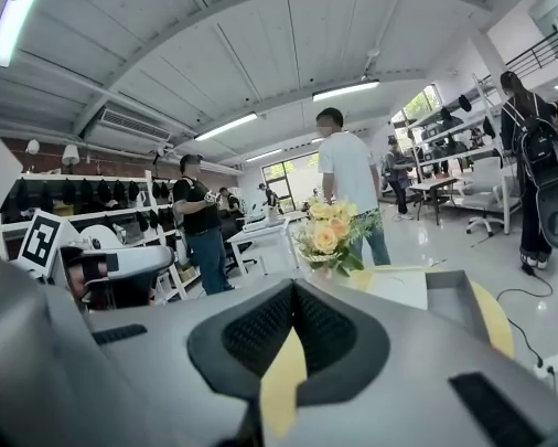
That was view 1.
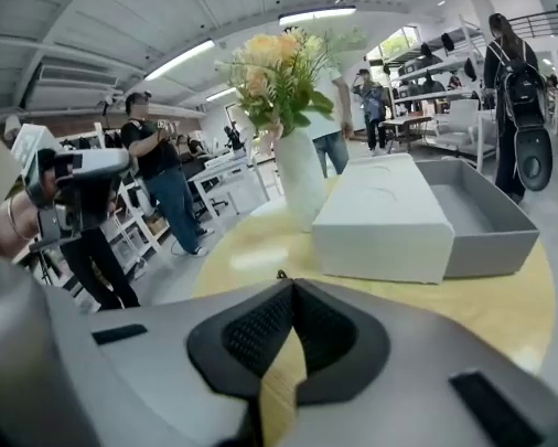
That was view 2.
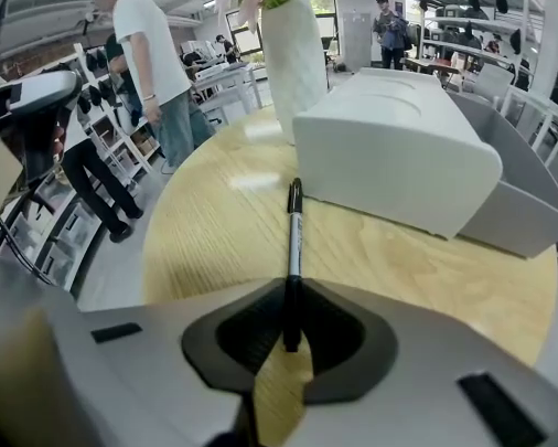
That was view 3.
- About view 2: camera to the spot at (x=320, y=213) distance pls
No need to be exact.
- approximately 0.2 m
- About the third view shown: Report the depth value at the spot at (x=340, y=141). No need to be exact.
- approximately 0.1 m
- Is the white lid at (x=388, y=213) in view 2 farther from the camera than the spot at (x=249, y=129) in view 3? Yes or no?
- no
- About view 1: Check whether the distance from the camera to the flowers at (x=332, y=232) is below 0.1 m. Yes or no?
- no
